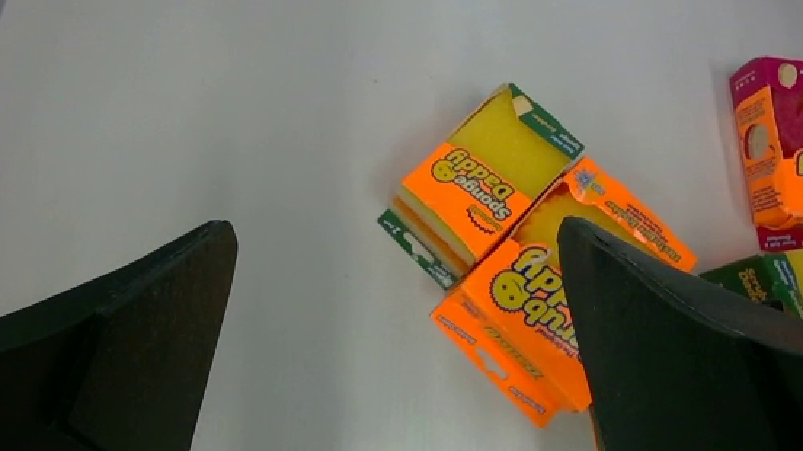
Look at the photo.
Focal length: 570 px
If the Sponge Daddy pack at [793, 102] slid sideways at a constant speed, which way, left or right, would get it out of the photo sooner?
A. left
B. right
B.
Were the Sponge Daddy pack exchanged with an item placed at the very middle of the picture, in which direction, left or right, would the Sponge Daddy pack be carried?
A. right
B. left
B.
